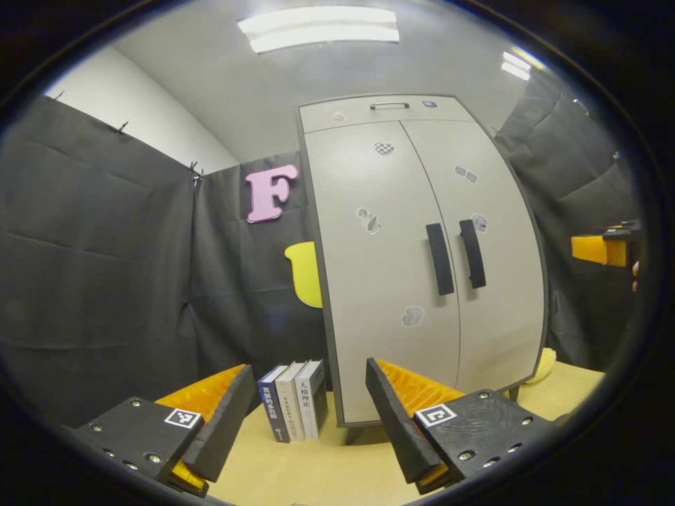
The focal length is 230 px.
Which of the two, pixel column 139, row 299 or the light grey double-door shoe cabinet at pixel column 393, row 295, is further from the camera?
Pixel column 139, row 299.

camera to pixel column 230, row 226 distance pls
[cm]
About 101 cm.

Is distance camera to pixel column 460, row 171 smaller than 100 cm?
Yes.

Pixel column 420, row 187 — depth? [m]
About 0.44 m.

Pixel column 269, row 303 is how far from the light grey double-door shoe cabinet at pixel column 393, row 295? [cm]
About 68 cm.

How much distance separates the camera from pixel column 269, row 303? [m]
About 0.94 m.

